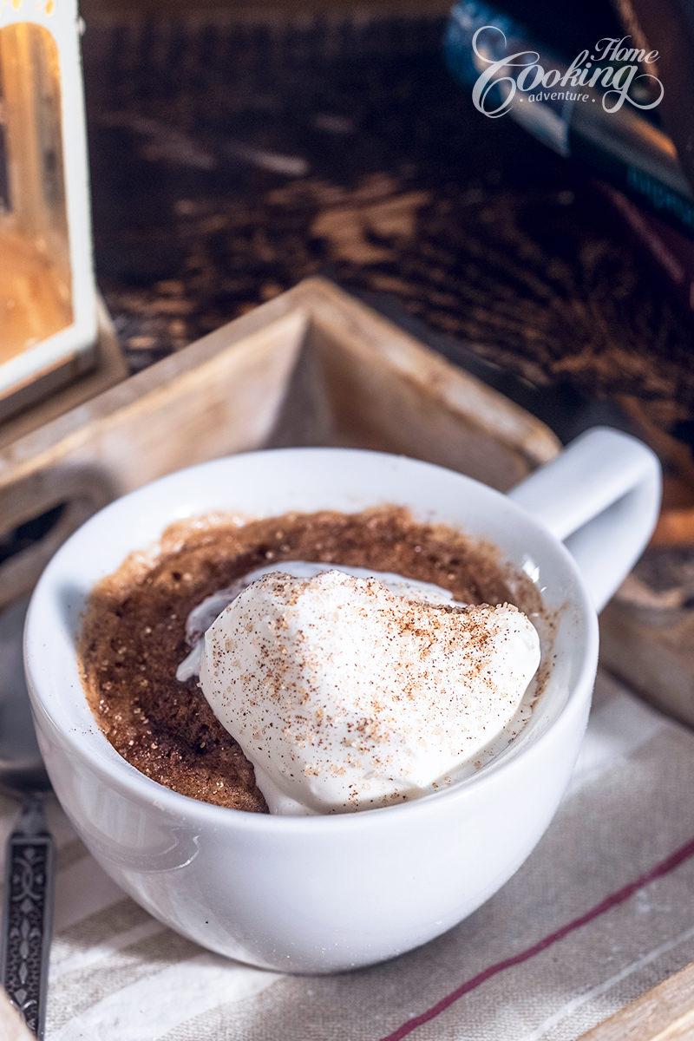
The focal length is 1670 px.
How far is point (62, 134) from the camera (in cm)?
35.5
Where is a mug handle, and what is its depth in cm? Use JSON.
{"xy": [599, 504], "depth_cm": 34.4}
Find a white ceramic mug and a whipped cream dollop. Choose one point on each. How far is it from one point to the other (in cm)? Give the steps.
White ceramic mug: pixel (353, 852), depth ≈ 27.1 cm
Whipped cream dollop: pixel (360, 686), depth ≈ 28.5 cm
Gap in the image plane ≈ 2.6 cm
Depth gap = 28.5 - 27.1 = 1.4 cm
Total distance = sqrt(gap in the image plane^2 + depth gap^2) = sqrt(2.6^2 + 1.4^2) = 3.0 cm
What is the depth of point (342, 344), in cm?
41.2
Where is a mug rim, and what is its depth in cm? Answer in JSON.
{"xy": [270, 821], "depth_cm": 27.0}
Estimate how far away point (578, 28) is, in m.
0.432
